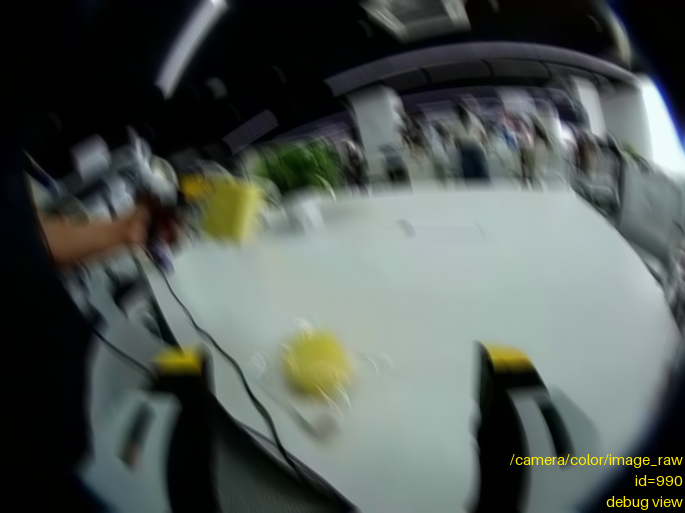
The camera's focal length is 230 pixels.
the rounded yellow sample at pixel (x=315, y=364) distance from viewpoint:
0.229 m.
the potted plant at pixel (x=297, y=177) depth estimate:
0.794 m.
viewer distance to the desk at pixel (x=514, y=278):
0.309 m.
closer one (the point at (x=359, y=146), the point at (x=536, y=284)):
The point at (x=536, y=284).
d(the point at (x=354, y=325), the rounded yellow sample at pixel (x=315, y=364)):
0.115 m.
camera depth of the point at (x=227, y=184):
0.274 m.
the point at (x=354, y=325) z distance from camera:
0.333 m.
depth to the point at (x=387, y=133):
5.068 m.
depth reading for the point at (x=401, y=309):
0.337 m.
